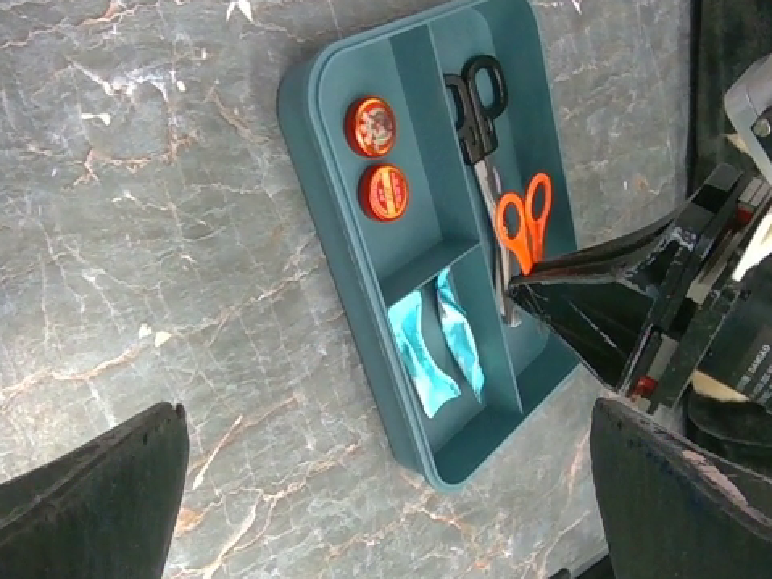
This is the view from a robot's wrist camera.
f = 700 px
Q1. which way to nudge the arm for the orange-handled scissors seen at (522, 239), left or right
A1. For the orange-handled scissors seen at (522, 239), it's right.

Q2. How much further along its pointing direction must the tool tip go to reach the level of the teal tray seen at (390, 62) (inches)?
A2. About 8.5 inches.

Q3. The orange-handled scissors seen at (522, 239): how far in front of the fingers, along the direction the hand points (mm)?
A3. The orange-handled scissors seen at (522, 239) is 202 millimetres ahead.

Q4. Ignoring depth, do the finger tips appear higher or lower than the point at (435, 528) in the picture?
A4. The finger tips are higher in the picture.

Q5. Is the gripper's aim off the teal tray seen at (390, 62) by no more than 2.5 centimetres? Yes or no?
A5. no

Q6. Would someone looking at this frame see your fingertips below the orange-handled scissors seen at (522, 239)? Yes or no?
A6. Yes.

